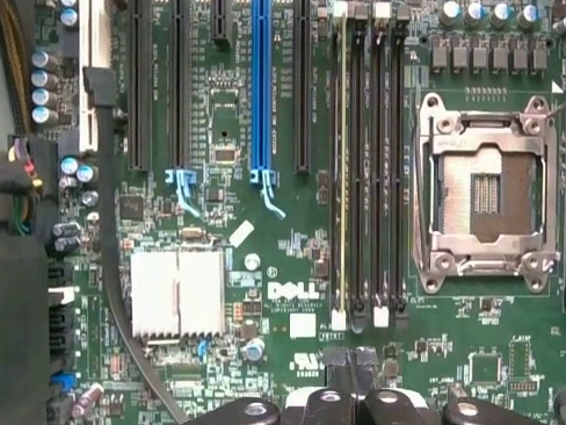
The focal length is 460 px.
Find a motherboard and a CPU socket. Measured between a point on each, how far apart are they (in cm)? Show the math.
Motherboard: pixel (348, 172), depth ≈ 23.3 cm
CPU socket: pixel (485, 164), depth ≈ 23.5 cm
Offset in the image plane ≈ 7.1 cm
Depth offset = 23.5 − 23.3 = 0.2 cm
Distance = √(offset in the image plane² + depth offset²) = √(7.1² + 0.2²) = 7.1 cm
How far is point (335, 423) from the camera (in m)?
0.096
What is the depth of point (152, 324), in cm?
22.5
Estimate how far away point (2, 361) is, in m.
0.177
